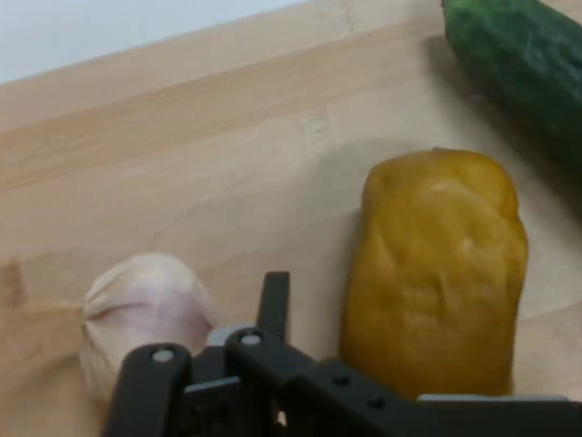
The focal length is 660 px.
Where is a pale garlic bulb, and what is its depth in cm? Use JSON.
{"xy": [147, 310], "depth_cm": 20.3}
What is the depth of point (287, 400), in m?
0.115
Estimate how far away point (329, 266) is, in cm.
24.6
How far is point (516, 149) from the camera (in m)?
0.254
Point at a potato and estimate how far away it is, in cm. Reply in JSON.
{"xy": [436, 266], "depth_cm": 19.4}
